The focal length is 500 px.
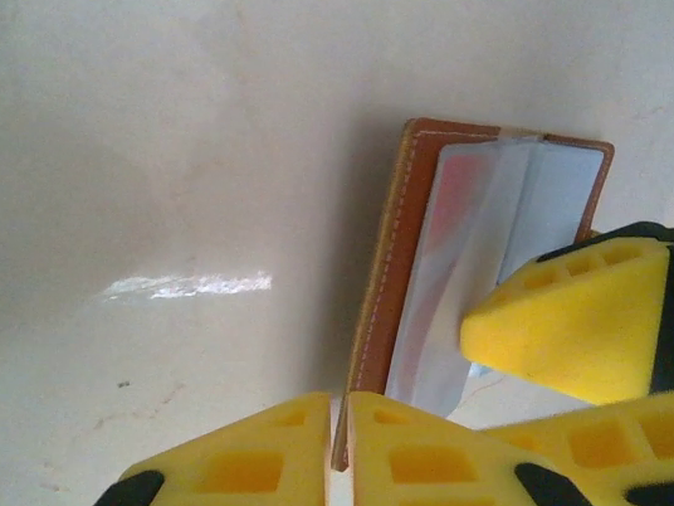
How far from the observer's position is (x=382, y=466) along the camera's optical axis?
0.217 ft

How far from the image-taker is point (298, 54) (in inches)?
4.46

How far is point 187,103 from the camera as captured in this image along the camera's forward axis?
10.2 cm

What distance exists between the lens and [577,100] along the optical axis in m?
0.198

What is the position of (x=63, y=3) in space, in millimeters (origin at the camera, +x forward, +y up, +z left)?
(82, 43, 47)

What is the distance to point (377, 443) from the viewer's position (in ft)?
0.233

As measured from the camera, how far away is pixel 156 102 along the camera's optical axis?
0.098m

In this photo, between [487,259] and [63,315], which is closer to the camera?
[63,315]

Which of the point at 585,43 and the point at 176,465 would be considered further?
the point at 585,43

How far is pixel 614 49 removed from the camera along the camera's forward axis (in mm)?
202

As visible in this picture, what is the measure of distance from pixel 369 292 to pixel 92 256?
67 millimetres

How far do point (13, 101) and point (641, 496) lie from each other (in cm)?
12.4

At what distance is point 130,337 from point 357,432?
64 millimetres

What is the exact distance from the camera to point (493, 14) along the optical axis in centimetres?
14.9

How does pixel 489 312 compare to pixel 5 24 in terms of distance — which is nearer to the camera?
pixel 5 24

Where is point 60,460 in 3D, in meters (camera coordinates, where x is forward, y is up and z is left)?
(0.114, -0.048, 0.064)

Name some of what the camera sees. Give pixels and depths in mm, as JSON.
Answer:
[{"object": "card holder", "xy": [391, 258], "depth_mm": 128}]

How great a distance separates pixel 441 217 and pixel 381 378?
0.049 metres
